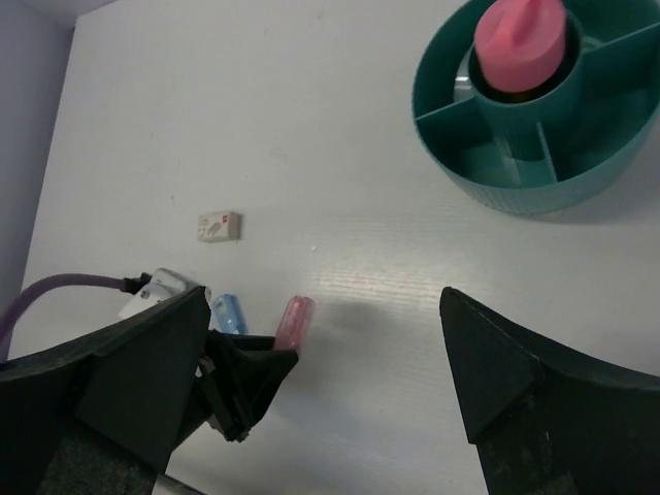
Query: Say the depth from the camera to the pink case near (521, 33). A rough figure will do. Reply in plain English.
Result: The camera is separated from the pink case near (521, 33) by 19 centimeters.
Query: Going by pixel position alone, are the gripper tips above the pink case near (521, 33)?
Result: No.
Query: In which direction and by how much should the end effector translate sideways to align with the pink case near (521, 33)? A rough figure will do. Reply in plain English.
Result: The lateral shift required before the jaws line up with the pink case near (521, 33) is 9 centimeters right.
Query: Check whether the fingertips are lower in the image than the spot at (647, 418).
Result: No.
